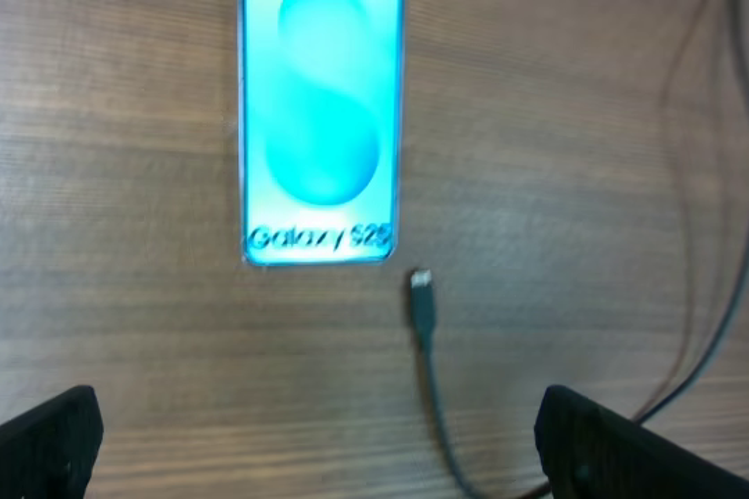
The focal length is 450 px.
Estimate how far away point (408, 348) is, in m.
0.231
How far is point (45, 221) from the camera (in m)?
0.176
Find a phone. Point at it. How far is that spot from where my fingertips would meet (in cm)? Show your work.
Where the fingertips would meet: pixel (317, 410), depth ≈ 9.5 cm
Phone: pixel (319, 50), depth ≈ 18.8 cm
Ahead = object depth − fingertip depth = 18.8 − 9.5 = 9.3 cm
Right of the fingertips ≈ 0.0 cm
Down from the fingertips ≈ -11.8 cm
Distance = √(ahead² + right² + down²) = √(9.3² + 0.0² + (-11.8)²) = 15.0 cm
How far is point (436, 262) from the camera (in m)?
0.229
